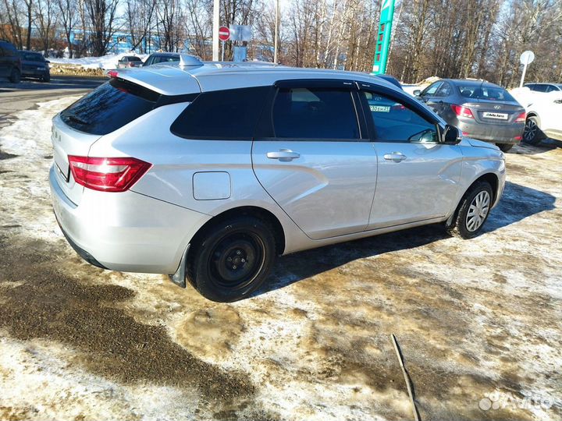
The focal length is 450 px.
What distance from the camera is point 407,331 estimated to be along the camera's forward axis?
3213 mm

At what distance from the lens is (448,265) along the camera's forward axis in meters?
4.41

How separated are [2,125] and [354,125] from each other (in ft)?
28.1

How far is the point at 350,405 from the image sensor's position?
2473mm

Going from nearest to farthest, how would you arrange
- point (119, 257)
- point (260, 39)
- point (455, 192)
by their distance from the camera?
point (119, 257), point (455, 192), point (260, 39)

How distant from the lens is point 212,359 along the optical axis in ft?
9.10

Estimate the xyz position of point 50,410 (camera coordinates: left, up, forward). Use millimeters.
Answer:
(1177, -1022, 2283)

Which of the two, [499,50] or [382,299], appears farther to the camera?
[499,50]

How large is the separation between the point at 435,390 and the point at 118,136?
8.05 feet

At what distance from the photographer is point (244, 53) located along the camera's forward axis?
20969 millimetres

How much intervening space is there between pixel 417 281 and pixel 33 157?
6.15 m

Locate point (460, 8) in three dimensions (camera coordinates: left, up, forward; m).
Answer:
(-16.99, 19.14, 42.44)

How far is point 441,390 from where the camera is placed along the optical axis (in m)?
2.64

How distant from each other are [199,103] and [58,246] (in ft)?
7.02

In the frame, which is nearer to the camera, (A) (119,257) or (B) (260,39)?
(A) (119,257)

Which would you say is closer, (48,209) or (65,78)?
(48,209)

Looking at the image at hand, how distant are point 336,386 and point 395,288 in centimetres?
143

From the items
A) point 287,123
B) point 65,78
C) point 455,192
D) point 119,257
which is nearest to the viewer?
point 119,257

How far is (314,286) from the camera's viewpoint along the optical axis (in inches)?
149

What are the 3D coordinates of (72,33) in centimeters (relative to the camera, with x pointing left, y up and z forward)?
(2400, 2041, 5144)

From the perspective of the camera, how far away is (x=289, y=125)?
3418 millimetres

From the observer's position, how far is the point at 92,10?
48812 mm

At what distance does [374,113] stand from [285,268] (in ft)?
5.24
